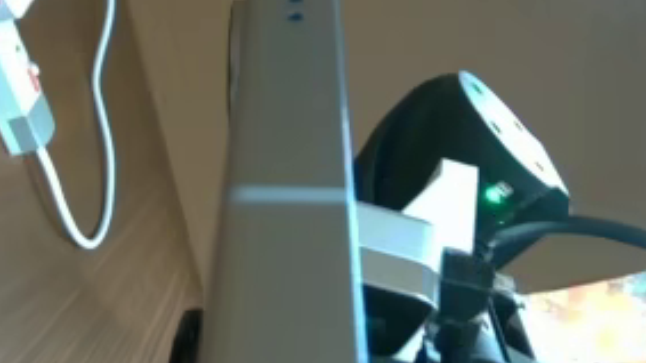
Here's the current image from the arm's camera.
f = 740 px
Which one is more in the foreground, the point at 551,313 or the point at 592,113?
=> point at 592,113
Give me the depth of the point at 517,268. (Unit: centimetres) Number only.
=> 104.6
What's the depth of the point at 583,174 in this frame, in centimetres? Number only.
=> 99.9
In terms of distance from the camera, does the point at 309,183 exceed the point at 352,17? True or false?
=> False
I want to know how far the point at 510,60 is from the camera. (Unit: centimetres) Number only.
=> 95.6
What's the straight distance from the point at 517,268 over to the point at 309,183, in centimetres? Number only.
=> 100.2
